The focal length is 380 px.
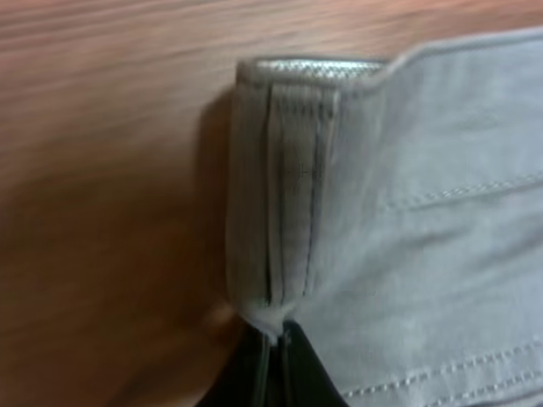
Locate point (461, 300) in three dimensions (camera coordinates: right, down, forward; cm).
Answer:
(5.6, 2.9, 11.0)

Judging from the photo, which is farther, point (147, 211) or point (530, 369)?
point (530, 369)

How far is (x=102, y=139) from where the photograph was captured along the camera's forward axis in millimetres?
93

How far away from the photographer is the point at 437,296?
108 millimetres

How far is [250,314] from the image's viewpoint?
10.1 centimetres

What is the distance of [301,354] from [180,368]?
4.2cm

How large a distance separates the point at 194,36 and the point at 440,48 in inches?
2.62

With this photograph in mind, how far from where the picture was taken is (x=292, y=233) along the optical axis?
0.100 metres

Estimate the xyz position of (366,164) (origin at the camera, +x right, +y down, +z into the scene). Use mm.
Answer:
(26, -11, 103)

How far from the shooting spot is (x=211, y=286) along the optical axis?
99 mm

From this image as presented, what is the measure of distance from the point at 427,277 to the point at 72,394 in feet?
0.326

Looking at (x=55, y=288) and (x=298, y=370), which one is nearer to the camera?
(x=298, y=370)

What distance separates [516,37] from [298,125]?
0.070 m

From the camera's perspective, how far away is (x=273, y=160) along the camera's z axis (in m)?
0.099

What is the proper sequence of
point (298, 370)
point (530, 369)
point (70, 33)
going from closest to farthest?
point (298, 370) → point (70, 33) → point (530, 369)

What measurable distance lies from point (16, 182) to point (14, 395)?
0.053 m

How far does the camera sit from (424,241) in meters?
0.106

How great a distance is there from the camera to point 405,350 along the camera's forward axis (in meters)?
0.106

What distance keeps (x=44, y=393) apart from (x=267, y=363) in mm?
62

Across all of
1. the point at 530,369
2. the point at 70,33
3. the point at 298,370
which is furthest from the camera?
the point at 530,369

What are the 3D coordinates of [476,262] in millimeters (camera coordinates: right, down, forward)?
(60, 17, 110)

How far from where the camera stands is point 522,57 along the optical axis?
107 millimetres
